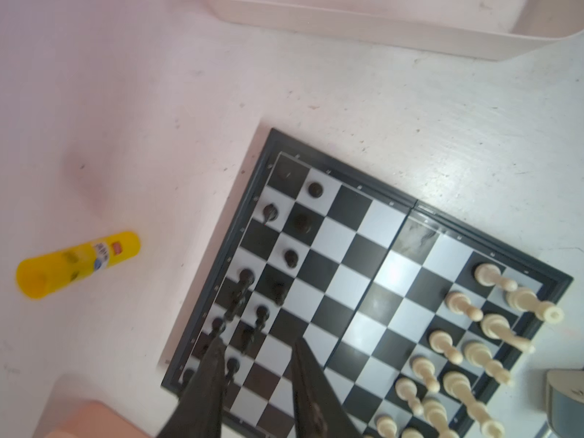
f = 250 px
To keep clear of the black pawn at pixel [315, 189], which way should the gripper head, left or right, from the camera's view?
Left.
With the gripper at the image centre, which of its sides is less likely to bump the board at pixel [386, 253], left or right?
Left.
